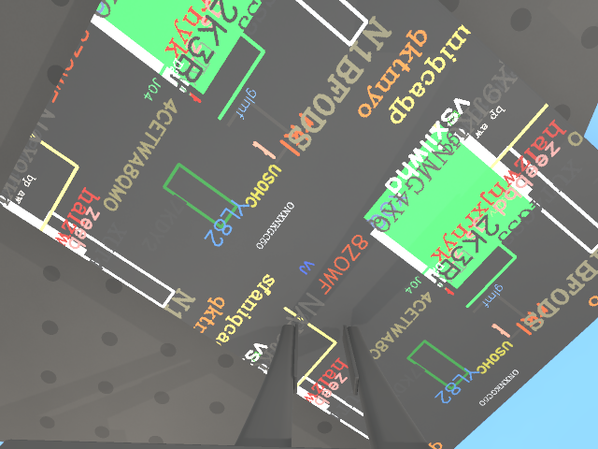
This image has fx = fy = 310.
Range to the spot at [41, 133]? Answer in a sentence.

The spot at [41, 133] is at a depth of 112 mm.

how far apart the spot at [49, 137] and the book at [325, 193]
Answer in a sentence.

The estimated distance from the book at [325, 193] to the spot at [49, 137] is 104 mm.

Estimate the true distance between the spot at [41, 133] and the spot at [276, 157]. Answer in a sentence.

The real-world distance between the spot at [41, 133] and the spot at [276, 157] is approximately 86 mm.

